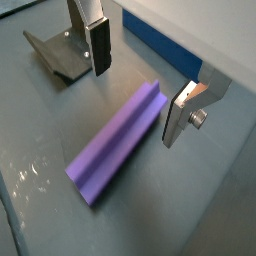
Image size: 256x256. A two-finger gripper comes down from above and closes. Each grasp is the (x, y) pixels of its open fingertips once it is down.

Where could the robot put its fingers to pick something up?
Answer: [[106, 120], [149, 159]]

